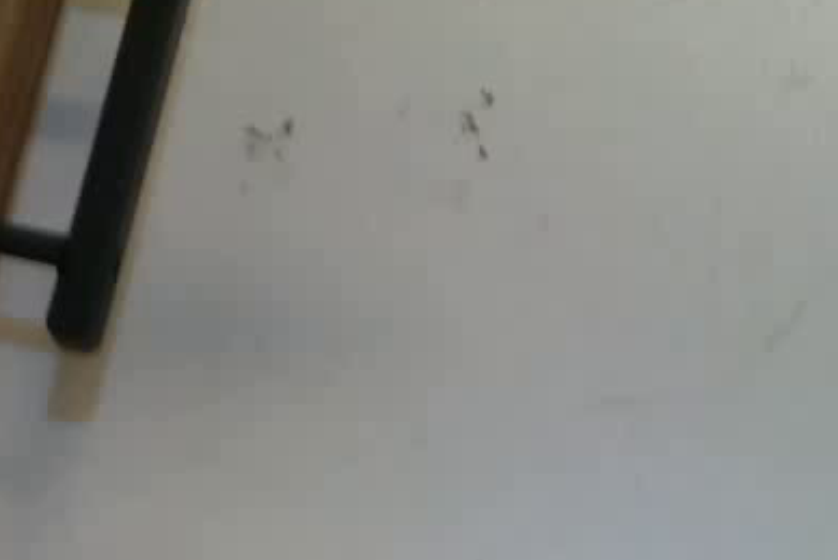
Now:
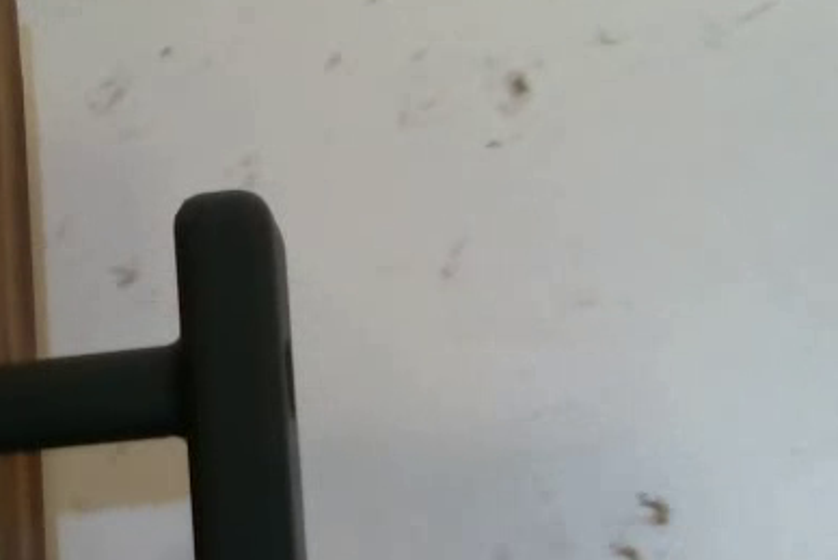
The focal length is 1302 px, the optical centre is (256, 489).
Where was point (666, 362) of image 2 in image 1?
[515, 32]
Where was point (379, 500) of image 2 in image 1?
[349, 63]
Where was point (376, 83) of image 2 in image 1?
out of view
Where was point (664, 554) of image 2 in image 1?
[486, 122]
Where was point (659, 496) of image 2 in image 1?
[492, 94]
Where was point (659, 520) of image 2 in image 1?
[489, 105]
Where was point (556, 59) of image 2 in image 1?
out of view
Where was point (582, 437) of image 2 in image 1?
[463, 58]
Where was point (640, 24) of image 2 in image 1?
out of view
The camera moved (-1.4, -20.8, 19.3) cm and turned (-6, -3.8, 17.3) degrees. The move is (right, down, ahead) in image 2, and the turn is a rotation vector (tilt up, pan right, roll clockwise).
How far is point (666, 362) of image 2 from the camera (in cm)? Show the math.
Same point in image 1: (515, 32)
Lens distortion: small
Without the rotation = (515, 32) rotated by (6, 3.8, -17.3) degrees = (440, -207)
Parallax in y = -207 - 362 = -569 px
Pixels from centre = -207 - 489 = -696 px
Depth = (focal length * move down - pixels from centre * move ahead) / parallax = (1302 * (-20.8) - (-696) * 19.3) / (-569) = (-27081.6 - (-13432.8)) / (-569) = -13648.8 / (-569) = 24.0 cm
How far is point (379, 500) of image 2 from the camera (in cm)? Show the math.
Same point in image 1: (349, 63)
Lens distortion: small
Without the rotation = (349, 63) rotated by (6, 3.8, -17.3) degrees = (282, -116)
Parallax in y = -116 - 500 = -616 px
Pixels from centre = -116 - 489 = -605 px
Depth = (focal length * move down - pixels from centre * move ahead) / parallax = (1302 * (-20.8) - (-605) * 19.3) / (-616) = (-27081.6 - (-11676.5)) / (-616) = -15405.1 / (-616) = 25.0 cm
